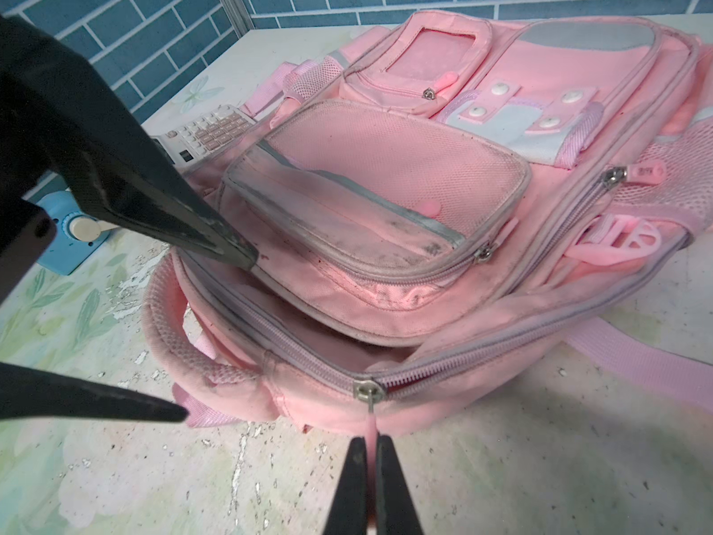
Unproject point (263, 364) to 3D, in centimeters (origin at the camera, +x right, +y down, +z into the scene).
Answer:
(-4.4, 4.4, 14.6)

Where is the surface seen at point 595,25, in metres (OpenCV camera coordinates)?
(0.209, -0.198, 0.263)

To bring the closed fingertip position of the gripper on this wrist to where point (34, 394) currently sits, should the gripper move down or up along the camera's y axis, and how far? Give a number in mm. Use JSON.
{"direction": "up", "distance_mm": 26}

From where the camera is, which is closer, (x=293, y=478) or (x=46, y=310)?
(x=293, y=478)

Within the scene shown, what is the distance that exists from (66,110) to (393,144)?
7.54 inches

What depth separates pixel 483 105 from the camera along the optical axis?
25.6cm

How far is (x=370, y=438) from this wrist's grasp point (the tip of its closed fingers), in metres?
0.004

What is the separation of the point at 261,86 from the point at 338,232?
446 mm

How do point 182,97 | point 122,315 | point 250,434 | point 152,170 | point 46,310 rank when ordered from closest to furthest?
1. point 152,170
2. point 250,434
3. point 122,315
4. point 46,310
5. point 182,97

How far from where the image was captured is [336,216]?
19.4 centimetres

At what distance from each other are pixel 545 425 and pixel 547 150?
0.165 m

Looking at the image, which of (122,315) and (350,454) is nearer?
(350,454)

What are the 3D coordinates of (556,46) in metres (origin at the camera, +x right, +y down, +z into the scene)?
(0.175, -0.180, 0.263)

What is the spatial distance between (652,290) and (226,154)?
1.098ft

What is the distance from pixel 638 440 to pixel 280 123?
337 mm

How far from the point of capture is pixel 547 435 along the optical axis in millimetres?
164

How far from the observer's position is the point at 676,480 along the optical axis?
0.457 ft

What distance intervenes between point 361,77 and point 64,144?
29.7 cm

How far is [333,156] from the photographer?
245 millimetres

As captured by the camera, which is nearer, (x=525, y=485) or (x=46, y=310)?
(x=525, y=485)

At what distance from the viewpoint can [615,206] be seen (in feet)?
0.572

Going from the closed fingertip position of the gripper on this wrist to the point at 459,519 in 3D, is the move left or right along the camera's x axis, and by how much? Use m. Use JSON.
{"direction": "right", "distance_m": 0.053}

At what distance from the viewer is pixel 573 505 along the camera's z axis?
146 millimetres

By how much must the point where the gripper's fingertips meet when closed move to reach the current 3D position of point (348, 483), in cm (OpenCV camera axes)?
(-0.5, -0.5, -2.0)

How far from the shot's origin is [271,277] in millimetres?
184

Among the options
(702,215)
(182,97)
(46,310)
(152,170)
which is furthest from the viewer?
(182,97)

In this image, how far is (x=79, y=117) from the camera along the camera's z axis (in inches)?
3.65
